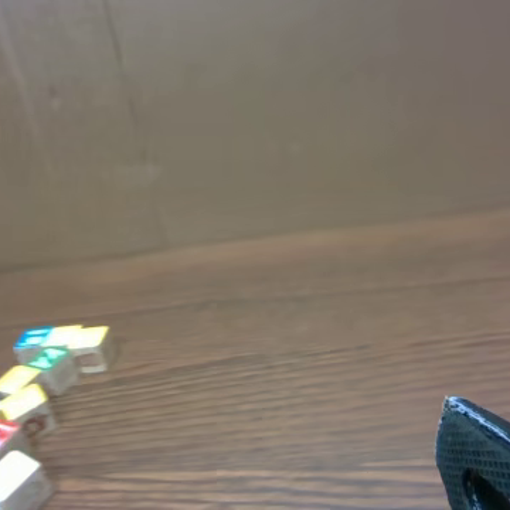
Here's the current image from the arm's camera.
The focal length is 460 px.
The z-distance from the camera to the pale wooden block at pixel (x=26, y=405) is 359 mm.
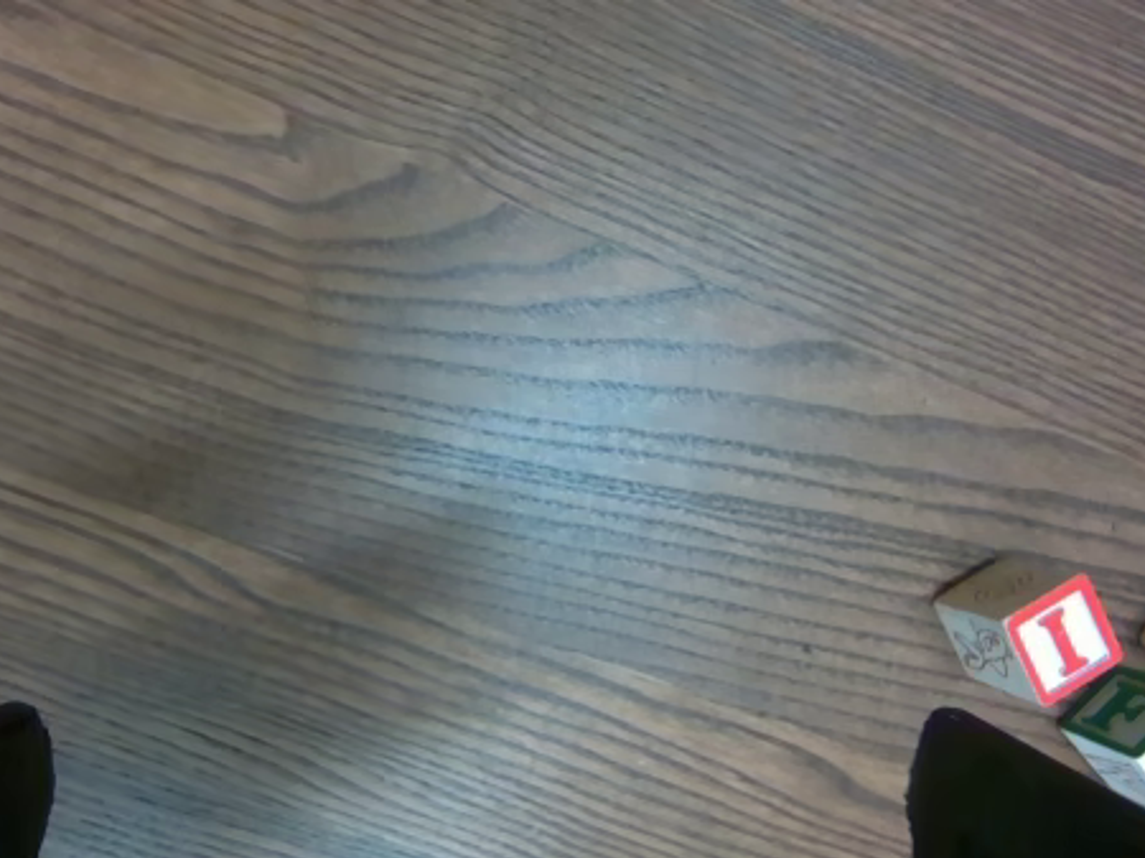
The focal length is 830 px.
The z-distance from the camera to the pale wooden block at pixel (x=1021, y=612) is 235 mm.
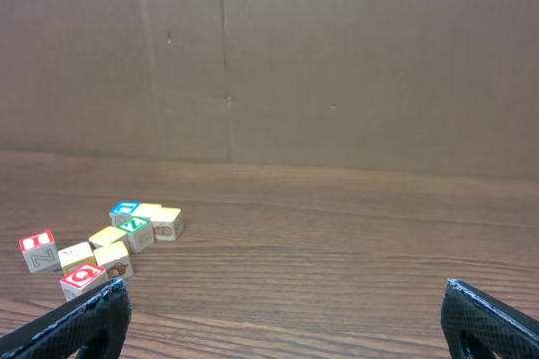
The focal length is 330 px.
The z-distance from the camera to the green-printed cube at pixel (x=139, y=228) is 391 mm.
